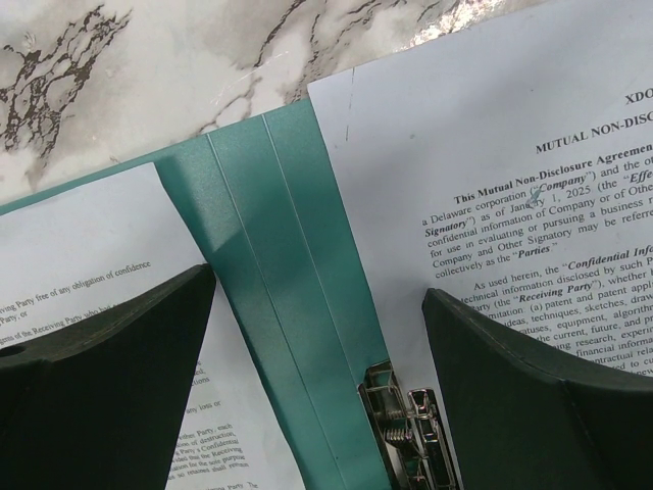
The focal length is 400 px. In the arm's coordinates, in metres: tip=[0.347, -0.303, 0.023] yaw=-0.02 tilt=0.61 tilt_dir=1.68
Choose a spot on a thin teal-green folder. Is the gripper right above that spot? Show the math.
Thin teal-green folder: pixel (250, 184)
Going straight down, the gripper lands at: (314, 293)
Gap right in the image ≈ -0.023 m
Gap up in the image ≈ 0.042 m
Image right, in the arm's axes = (cos(yaw), sin(yaw)) = (cos(-0.02), sin(-0.02)) = (1.000, -0.020)
Image up, in the arm's axes = (-sin(yaw), cos(yaw)) = (0.020, 1.000)
Move = gap right · image right + gap up · image up = -0.023 · (1.000, -0.020) + 0.042 · (0.020, 1.000) = (-0.022, 0.042) m
Target = tip + move = (0.347, -0.303) + (-0.022, 0.042) = (0.325, -0.261) m
Length of the move = √((-0.022)² + 0.042²) = 0.047 m
Lined up (within 0.02 m)? 0.047 ≥ 0.02, so no
